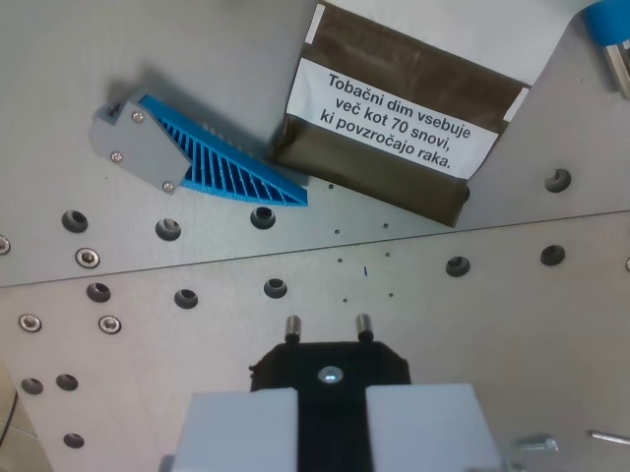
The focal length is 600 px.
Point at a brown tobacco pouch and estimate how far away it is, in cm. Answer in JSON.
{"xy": [394, 162], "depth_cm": 40.4}
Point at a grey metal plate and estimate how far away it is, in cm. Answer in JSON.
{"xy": [512, 324], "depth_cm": 48.7}
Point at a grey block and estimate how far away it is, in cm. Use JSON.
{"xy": [143, 149], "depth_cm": 37.0}
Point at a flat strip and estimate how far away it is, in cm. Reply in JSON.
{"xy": [443, 25], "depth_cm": 36.9}
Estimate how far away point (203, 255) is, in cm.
45.1
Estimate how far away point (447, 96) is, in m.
0.392
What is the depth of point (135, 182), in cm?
42.3
